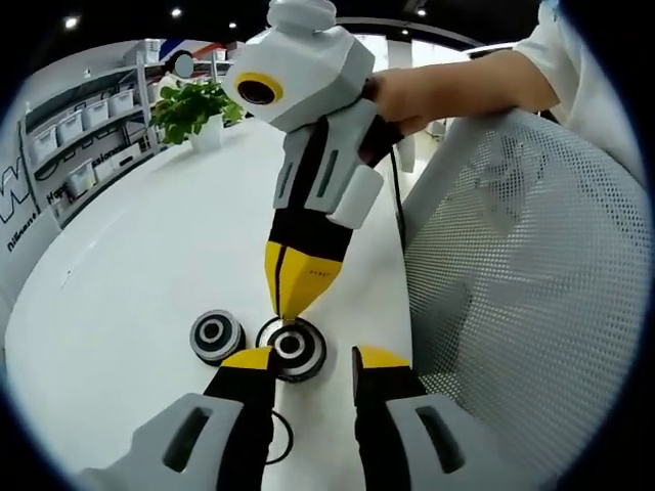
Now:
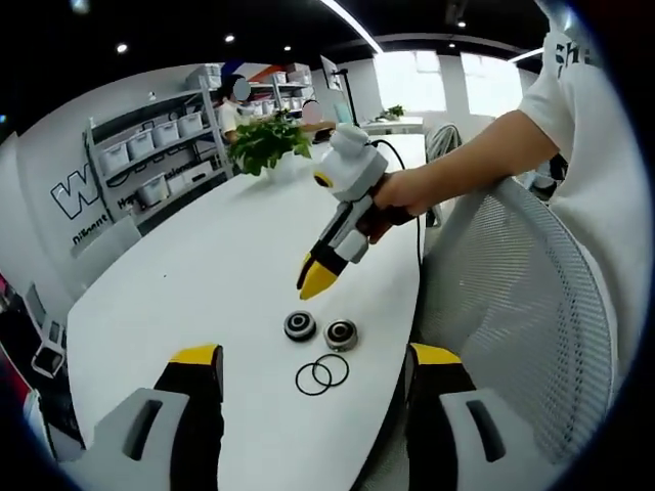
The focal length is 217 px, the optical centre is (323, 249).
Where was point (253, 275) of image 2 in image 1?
[155, 259]
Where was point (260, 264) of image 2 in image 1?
[166, 242]
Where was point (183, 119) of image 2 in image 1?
[115, 97]
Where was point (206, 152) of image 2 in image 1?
[135, 134]
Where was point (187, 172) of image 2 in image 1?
[115, 156]
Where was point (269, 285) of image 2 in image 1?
[174, 272]
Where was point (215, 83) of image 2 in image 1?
[151, 59]
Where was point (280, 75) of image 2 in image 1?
[220, 52]
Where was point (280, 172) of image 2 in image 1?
[206, 139]
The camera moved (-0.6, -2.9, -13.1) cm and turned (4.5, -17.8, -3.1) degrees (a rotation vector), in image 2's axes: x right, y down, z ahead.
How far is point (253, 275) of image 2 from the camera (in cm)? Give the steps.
Same point in image 1: (155, 259)
Lens distortion: too large to triangulate
Estimated depth ≈ 41.2 cm
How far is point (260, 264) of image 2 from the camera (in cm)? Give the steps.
Same point in image 1: (166, 242)
Lens distortion: too large to triangulate
Estimated depth ≈ 43.9 cm
